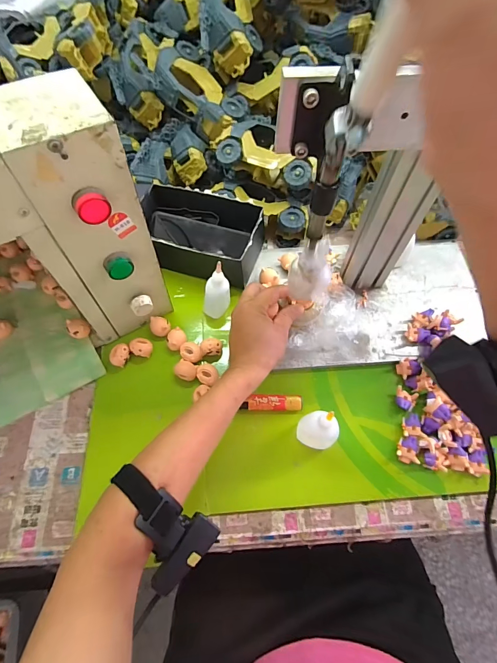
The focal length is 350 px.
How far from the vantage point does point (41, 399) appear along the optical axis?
44.8 cm

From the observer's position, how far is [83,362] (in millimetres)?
465

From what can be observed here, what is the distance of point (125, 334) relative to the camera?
0.49 meters

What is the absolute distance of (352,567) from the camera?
48.8 centimetres

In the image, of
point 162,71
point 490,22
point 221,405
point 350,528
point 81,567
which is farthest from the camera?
point 162,71

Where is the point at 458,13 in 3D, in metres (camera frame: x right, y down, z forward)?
(0.071, -0.108, 0.119)

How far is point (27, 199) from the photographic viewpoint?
0.28 meters

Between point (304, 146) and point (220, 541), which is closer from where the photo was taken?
point (304, 146)

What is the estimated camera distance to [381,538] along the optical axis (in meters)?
0.40

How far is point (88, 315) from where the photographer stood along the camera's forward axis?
0.42 meters

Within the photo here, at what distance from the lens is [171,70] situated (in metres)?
0.53

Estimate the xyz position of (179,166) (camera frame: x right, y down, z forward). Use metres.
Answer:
(-0.115, -0.273, 0.579)

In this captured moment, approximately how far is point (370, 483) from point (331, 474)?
0.04m

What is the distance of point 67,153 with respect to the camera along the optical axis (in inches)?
10.35

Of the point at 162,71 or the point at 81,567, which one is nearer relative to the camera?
the point at 81,567

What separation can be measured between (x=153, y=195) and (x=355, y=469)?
0.48m

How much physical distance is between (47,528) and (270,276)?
41.2 cm

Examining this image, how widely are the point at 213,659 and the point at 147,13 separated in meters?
0.94

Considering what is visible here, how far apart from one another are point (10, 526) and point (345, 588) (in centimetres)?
42.2

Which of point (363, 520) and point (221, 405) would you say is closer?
point (221, 405)

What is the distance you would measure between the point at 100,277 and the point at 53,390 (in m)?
0.17

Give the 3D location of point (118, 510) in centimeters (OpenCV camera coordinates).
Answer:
(-10.7, 14.8, 28.9)

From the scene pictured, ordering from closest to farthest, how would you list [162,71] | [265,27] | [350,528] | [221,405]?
[221,405]
[350,528]
[162,71]
[265,27]
